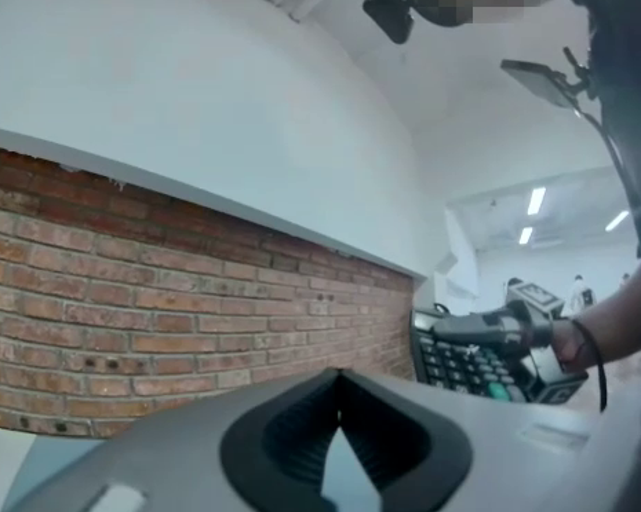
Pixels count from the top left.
closer to camera: the spot at column 520, row 161 or the calculator near column 472, row 354? If it isn't there, say "can't see it".
Answer: calculator near column 472, row 354
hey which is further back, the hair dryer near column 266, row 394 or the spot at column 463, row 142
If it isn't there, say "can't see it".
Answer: can't see it
